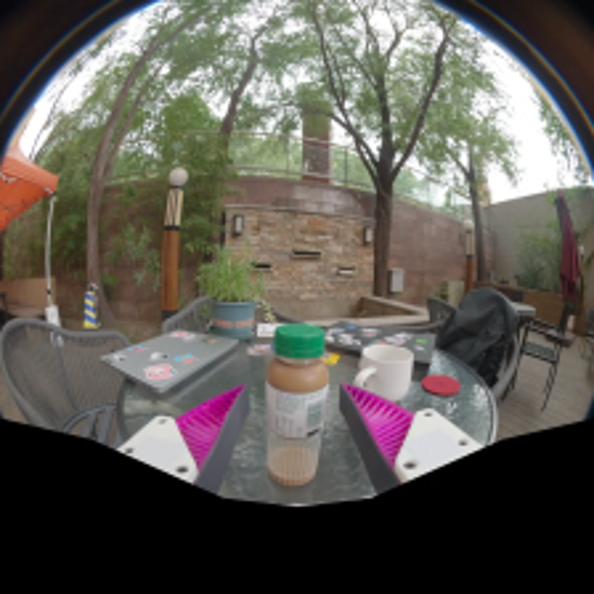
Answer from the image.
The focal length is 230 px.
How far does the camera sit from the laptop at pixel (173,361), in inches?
16.9 in.

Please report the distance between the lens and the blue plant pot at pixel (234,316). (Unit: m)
0.642 m.

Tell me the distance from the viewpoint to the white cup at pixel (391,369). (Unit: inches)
12.5 in.

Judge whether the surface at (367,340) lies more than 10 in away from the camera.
Yes.

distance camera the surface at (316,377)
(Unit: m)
0.174 m.

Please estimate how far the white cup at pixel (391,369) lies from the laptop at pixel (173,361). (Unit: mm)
420 mm.

